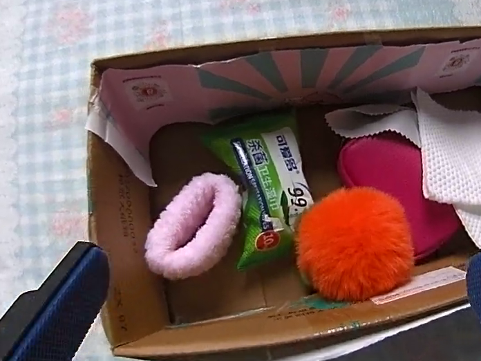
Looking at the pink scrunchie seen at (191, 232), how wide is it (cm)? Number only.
4.7
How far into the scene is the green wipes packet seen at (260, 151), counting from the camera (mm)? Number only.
288
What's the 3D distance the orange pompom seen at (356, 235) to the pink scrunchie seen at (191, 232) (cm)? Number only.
10.4
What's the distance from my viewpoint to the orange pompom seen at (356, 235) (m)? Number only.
0.242
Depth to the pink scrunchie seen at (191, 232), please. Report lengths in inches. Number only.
10.3
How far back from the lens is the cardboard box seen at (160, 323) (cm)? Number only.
25.1
